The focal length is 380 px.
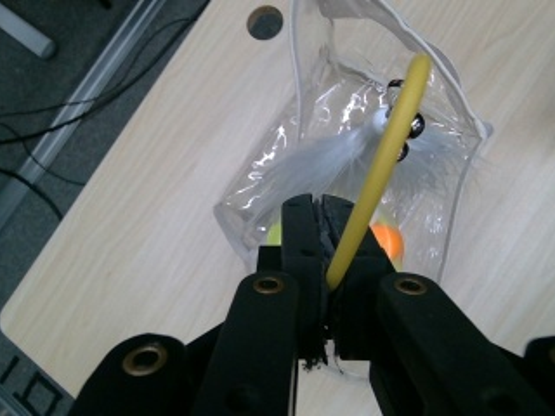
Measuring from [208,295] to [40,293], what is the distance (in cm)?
24.0

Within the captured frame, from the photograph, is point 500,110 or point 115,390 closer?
point 115,390

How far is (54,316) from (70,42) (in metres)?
1.14

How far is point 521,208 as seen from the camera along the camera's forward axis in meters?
0.43

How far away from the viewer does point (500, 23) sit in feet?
1.50

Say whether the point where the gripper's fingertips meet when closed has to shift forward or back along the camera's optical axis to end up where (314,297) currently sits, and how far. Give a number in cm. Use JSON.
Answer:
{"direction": "back", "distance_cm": 2.9}

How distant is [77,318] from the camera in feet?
1.66

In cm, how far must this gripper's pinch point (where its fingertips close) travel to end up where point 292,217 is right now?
0.9

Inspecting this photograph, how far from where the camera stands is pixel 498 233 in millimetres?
433

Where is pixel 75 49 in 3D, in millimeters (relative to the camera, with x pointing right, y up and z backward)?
(-690, 543, -1292)

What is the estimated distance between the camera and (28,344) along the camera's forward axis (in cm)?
51.4

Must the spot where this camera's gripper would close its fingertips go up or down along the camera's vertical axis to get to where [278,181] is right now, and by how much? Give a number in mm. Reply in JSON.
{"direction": "up", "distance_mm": 41}

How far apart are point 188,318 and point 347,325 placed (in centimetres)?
43.4

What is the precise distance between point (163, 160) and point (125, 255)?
137 mm

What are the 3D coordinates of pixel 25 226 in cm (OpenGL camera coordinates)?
(-83.7, -6.0, -125.7)

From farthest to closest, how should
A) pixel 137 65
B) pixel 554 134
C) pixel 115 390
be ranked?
1. pixel 137 65
2. pixel 554 134
3. pixel 115 390

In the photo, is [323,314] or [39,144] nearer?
[323,314]

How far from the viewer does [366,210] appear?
0.08m

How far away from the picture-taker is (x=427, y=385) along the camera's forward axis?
0.178 ft

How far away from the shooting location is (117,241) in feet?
1.66

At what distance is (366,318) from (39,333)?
569 mm

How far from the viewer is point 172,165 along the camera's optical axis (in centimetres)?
50.5

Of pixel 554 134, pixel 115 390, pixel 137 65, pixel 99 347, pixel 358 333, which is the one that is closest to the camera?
pixel 115 390

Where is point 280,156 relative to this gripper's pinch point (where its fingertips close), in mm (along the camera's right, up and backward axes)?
(-8, 73, -368)

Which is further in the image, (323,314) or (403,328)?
(323,314)

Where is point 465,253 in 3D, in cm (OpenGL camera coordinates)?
(22.1, -5.4, -43.6)

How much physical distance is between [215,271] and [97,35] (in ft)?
3.84
